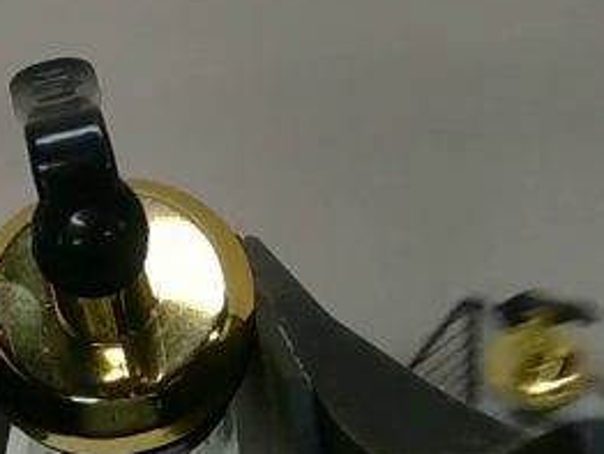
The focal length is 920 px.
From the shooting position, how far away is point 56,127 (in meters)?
0.10

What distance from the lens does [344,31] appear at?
51.2 centimetres

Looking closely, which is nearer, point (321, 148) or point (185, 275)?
point (185, 275)

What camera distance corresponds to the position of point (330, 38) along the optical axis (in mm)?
515

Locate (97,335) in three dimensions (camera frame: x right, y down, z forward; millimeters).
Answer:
(-26, 14, 115)

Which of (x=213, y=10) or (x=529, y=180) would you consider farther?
(x=529, y=180)

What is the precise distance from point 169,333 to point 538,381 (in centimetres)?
25.4

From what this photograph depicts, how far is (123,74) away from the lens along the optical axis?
535 millimetres

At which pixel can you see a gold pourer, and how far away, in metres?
(109,314), 0.113 metres

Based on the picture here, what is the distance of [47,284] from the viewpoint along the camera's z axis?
115mm

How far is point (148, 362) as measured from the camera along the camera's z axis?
0.12m

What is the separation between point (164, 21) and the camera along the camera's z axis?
20.02 inches

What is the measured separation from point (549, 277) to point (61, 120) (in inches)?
22.60

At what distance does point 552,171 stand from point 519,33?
10.2 centimetres

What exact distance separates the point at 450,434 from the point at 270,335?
0.03 meters

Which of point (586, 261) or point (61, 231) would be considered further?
point (586, 261)

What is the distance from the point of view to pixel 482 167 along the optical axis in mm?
576

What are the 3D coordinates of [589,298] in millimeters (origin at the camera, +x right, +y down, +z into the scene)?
(188, 46, 650)
